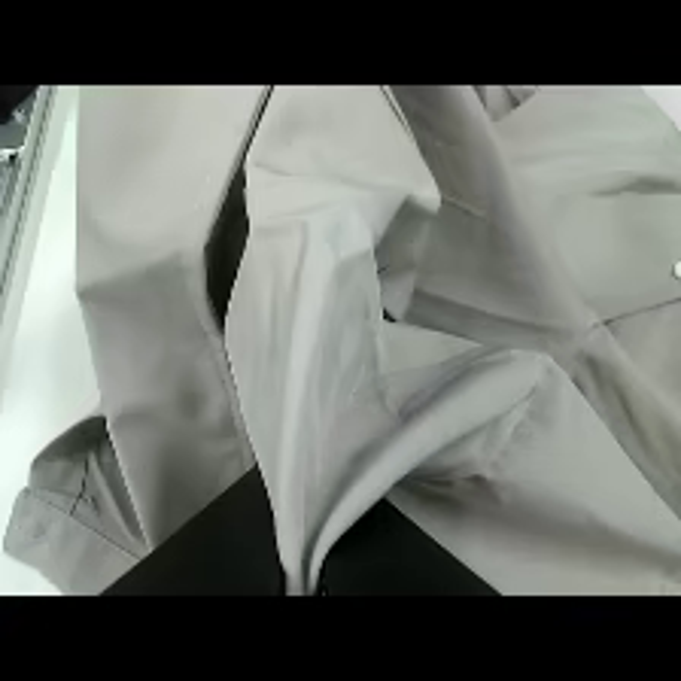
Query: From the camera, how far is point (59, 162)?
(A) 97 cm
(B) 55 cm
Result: B
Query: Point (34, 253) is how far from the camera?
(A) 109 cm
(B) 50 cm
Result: B
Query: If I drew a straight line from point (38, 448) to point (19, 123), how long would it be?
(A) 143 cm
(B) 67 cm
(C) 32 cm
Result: C
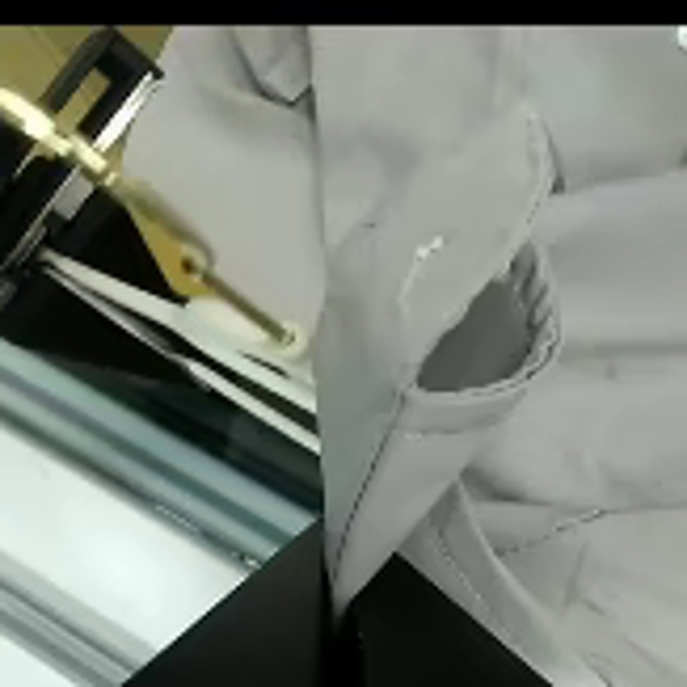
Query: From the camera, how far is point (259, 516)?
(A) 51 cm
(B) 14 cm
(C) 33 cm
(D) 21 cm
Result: A
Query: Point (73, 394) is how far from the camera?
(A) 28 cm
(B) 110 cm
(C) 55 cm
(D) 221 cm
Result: C
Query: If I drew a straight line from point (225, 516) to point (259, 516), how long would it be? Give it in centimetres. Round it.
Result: 2 cm.
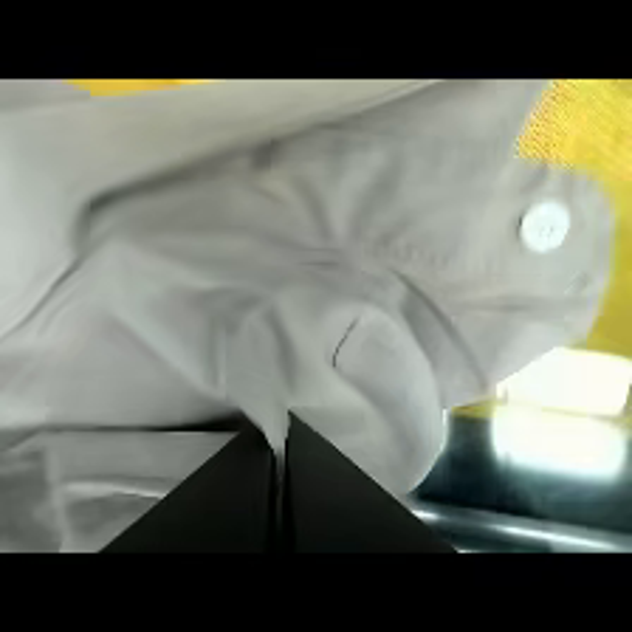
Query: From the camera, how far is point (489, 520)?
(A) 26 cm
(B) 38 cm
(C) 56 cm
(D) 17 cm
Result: A
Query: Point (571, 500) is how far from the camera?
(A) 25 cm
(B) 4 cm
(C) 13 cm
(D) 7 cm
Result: A
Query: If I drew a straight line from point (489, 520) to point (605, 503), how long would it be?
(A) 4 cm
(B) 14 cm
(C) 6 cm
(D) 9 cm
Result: A
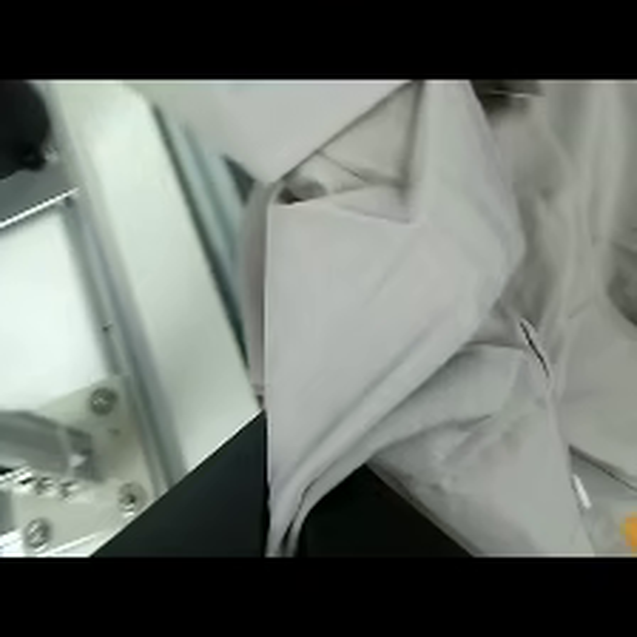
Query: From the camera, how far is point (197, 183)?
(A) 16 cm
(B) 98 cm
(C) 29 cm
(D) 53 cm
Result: D
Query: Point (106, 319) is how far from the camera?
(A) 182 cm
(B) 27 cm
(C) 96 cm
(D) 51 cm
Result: D
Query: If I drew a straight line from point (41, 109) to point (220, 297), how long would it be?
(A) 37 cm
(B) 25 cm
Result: B
